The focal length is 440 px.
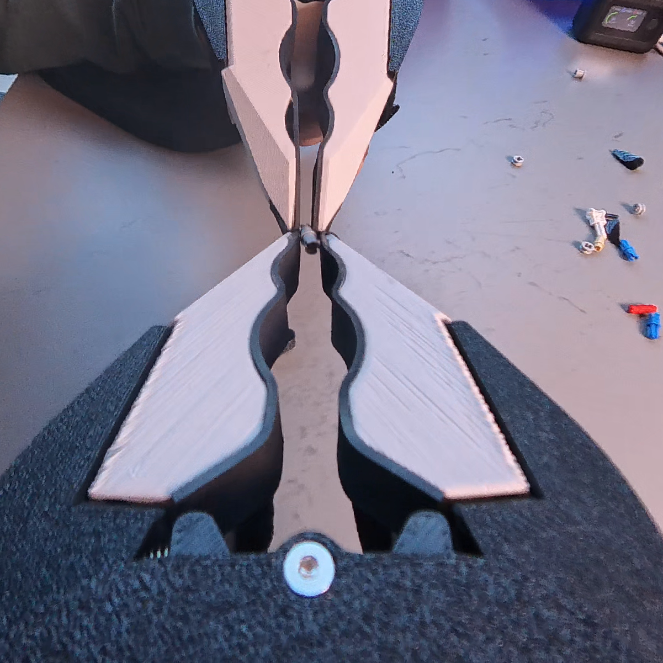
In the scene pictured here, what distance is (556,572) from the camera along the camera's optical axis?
0.197 ft

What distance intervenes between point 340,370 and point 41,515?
15.6 centimetres

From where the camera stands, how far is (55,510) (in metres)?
0.06

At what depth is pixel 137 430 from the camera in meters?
0.07

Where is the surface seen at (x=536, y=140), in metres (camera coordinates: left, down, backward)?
(-0.156, -0.148, -0.331)

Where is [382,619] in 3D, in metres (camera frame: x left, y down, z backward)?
(-0.005, 0.030, -0.052)

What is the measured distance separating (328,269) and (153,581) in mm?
88

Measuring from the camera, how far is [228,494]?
0.07 m

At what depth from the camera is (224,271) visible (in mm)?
232

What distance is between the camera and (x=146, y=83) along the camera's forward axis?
0.29 metres

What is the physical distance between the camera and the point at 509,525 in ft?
0.21

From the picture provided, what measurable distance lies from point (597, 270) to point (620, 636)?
0.840ft

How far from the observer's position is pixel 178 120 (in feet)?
0.90

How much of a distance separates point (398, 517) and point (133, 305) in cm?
18.2

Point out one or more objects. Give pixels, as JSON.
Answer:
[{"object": "pin", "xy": [307, 234]}]
